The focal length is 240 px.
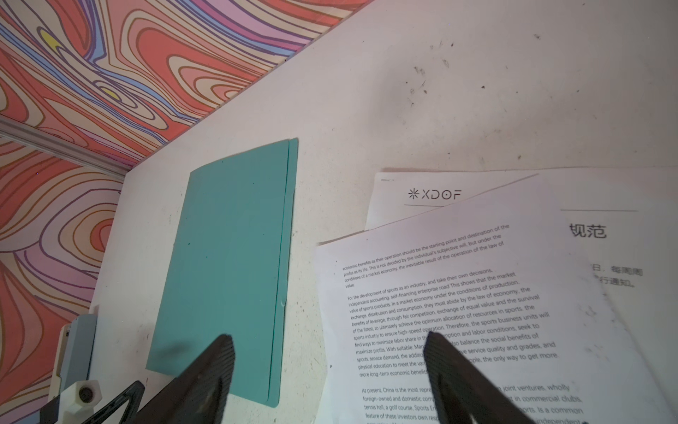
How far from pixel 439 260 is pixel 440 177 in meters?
0.072

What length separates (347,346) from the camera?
0.738ft

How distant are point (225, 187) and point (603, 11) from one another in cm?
46.5

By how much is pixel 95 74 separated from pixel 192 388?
66.0cm

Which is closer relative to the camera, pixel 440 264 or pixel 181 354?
pixel 440 264

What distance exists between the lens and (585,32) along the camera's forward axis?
196 mm

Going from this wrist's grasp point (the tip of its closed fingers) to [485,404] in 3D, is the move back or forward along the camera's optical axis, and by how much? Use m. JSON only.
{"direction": "back", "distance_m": 0.034}

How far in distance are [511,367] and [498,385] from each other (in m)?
0.015

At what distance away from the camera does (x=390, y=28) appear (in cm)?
31.2

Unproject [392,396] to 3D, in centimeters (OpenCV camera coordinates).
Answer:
(5.5, 14.2, 19.5)

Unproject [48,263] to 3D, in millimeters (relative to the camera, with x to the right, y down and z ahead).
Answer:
(-675, 117, 577)

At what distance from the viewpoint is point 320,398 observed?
0.225 m

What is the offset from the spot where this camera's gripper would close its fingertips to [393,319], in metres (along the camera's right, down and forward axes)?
(0.061, 0.039, 0.117)

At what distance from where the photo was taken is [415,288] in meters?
0.209

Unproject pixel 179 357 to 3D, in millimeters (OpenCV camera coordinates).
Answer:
(-214, 200, 348)

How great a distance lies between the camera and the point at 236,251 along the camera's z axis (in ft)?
1.135

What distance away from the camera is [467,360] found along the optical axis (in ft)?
0.245

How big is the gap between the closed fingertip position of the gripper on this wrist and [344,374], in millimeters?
155

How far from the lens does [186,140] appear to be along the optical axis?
0.548m

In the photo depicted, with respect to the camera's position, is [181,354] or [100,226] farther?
[100,226]

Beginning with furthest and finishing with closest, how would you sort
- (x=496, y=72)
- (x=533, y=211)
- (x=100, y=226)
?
(x=100, y=226)
(x=496, y=72)
(x=533, y=211)

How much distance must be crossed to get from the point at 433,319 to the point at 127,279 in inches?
23.76

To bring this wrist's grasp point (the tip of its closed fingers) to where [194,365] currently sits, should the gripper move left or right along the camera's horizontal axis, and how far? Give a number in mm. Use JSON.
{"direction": "left", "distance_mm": 41}

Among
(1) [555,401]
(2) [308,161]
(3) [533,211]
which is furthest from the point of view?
(2) [308,161]

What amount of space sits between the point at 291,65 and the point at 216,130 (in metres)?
0.195

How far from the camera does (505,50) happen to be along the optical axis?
0.226 metres

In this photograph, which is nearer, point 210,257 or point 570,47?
point 570,47
